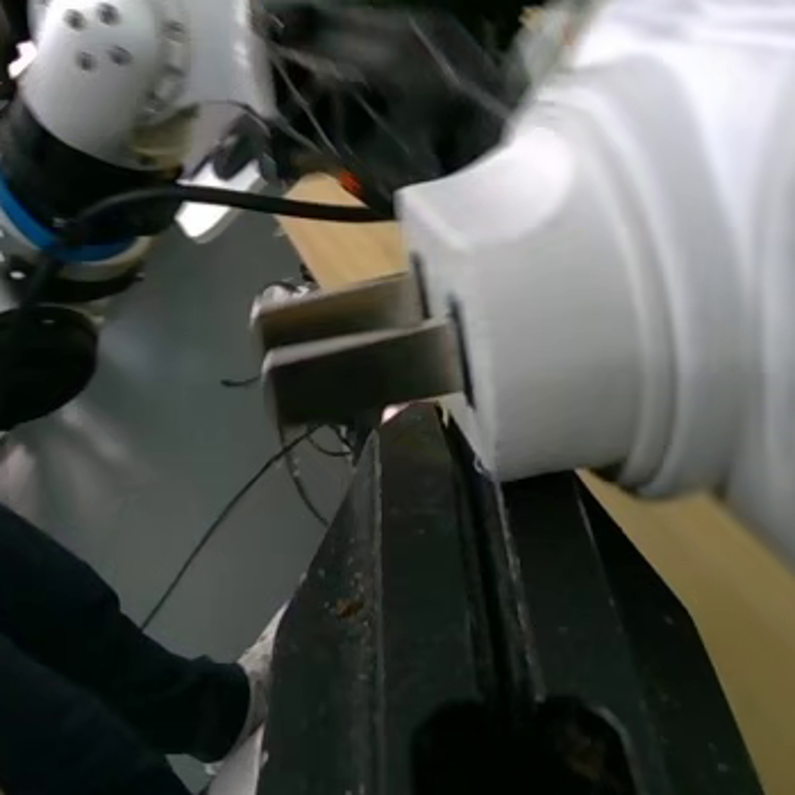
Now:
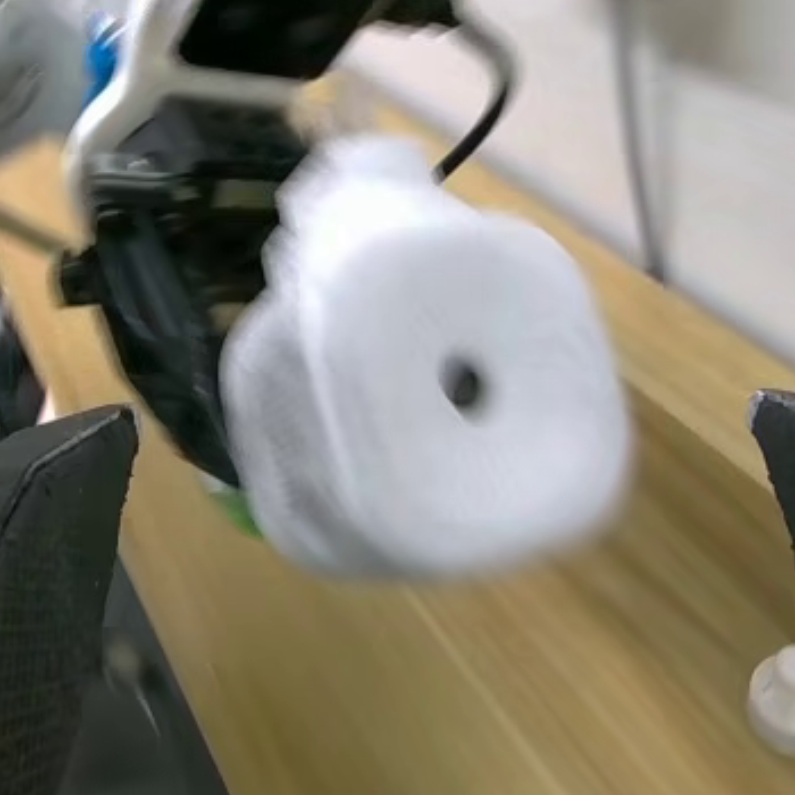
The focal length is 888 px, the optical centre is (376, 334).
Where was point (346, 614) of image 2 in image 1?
[771, 623]
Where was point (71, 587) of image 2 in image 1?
on the gripper
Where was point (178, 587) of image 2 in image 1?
hidden
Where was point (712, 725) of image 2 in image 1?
out of view
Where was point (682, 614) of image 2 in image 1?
out of view
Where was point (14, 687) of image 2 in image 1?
on the gripper
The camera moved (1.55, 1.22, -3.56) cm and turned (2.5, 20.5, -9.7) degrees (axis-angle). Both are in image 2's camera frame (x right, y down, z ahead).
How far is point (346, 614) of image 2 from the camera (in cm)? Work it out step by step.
In image 1: (771, 623)
Lens distortion: small
Without the rotation = (771, 623) rotated by (-2.5, -20.5, 9.7) degrees = (382, 676)
Parallax in y = 676 - 614 = 62 px
Pixels from centre = 676 - 334 = 342 px
Depth = (focal length × move down - pixels from centre × move ahead) / parallax = (888 × 1.22 - 342 × (-3.56)) / 62 = (1083.36 - (-1217.52)) / 62 = 2300.88 / 62 = 37.1 cm
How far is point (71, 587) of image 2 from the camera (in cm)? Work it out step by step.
In image 1: it moves with the camera, so can't triangulate
Depth by eye ≈ 8.1 cm
